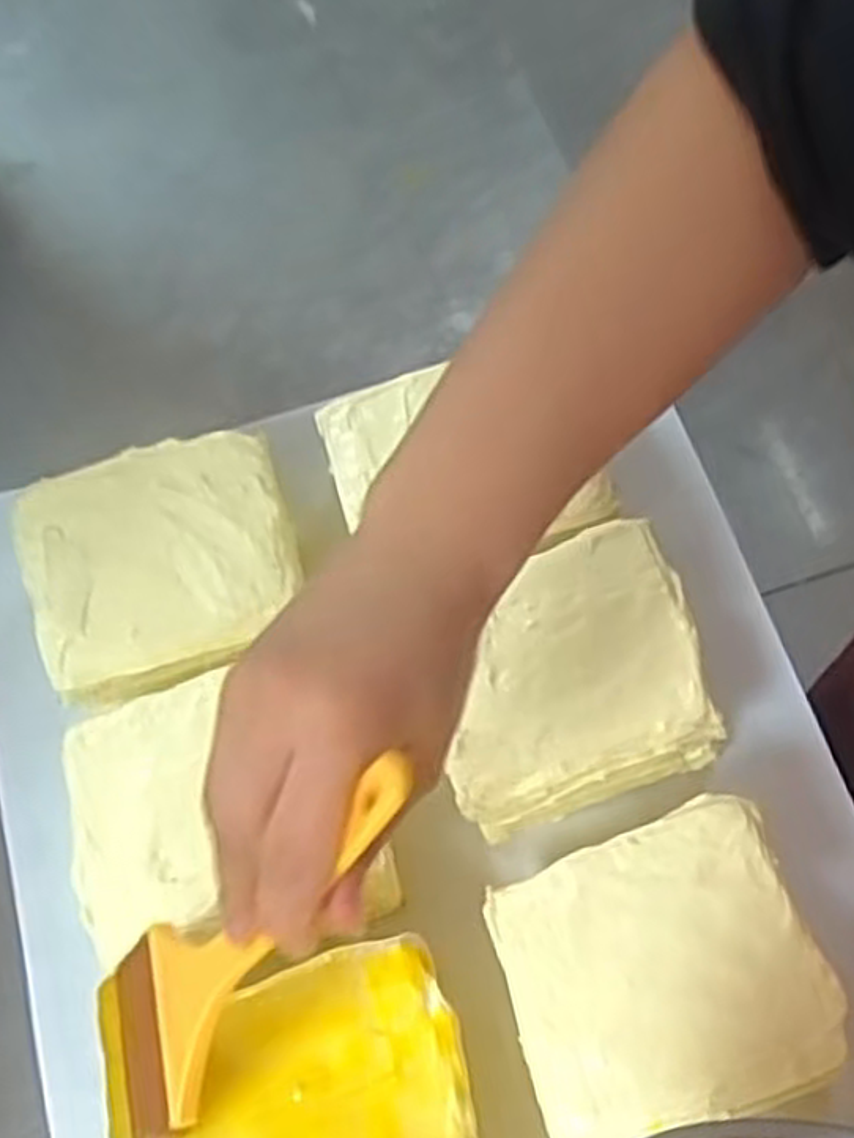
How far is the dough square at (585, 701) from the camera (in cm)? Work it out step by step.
Edge pixels: (447, 766), (705, 672)
Actual size ≈ 13.1 cm
Size in pixels = √((705 − 447)² + (766 − 672)²) = 275 px
Focal length ≈ 1110 px
Distance from the camera = focal length × actual size / size in pixels = 1110 × 13.1 / 275 = 52.9 cm
